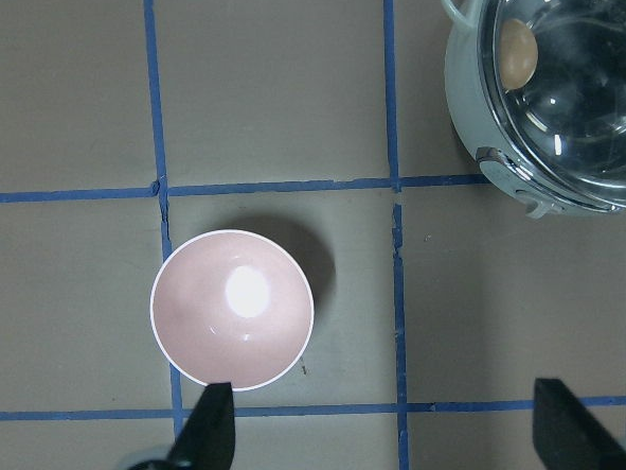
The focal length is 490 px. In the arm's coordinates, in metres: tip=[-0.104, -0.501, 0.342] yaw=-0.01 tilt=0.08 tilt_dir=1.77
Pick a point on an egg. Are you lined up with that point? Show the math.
Egg: at (519, 53)
Going straight down, the gripper lands at: (362, 260)
Offset right in the image ≈ 0.133 m
Offset up in the image ≈ 0.182 m
Image right, in the arm's axes = (cos(yaw), sin(yaw)) = (cos(-0.01), sin(-0.01)) = (1.000, -0.010)
Image up, in the arm's axes = (-sin(yaw), cos(yaw)) = (0.010, 1.000)
Move = offset right × image right + offset up × image up = 0.133 × (1.000, -0.010) + 0.182 × (0.010, 1.000) = (0.135, 0.181) m
New position = tip + move = (-0.104, -0.501) + (0.135, 0.181) = (0.031, -0.320) m
Distance to move = √(0.135² + 0.181²) = 0.226 m
Lined up (within 0.02 m)? 0.226 ≥ 0.02, so no
